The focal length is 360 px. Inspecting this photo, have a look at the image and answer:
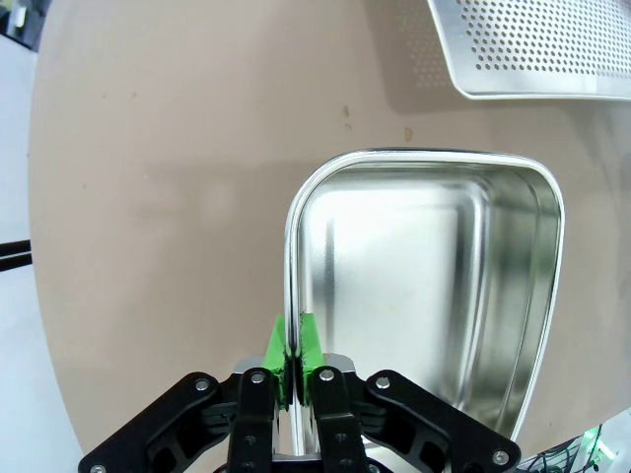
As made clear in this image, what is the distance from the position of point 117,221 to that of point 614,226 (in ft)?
1.773

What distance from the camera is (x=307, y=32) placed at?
0.279 metres

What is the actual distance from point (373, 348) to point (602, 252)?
305mm

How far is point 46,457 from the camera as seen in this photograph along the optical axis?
0.575 metres

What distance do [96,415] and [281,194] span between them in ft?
1.021

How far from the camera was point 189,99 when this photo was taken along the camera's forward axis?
28.1 cm

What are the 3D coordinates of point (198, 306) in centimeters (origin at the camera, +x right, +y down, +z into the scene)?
(-9.7, 5.5, 30.3)

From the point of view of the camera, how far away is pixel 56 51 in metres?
0.263

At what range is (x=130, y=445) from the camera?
77 millimetres

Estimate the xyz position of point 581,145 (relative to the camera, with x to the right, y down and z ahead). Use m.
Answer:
(0.302, -0.109, 0.303)

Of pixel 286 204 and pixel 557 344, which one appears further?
pixel 557 344

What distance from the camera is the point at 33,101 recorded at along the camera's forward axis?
269 mm

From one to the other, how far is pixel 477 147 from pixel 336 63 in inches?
5.88

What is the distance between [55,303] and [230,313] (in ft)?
0.610

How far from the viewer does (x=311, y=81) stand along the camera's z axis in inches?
11.22

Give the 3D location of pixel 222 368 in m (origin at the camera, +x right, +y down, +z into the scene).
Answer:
(-0.080, 0.115, 0.312)

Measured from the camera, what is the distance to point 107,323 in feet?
0.987

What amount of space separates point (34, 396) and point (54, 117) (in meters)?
0.718

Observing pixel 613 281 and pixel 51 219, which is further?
pixel 613 281

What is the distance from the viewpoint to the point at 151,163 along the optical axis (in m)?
0.285

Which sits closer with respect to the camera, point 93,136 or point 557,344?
point 93,136
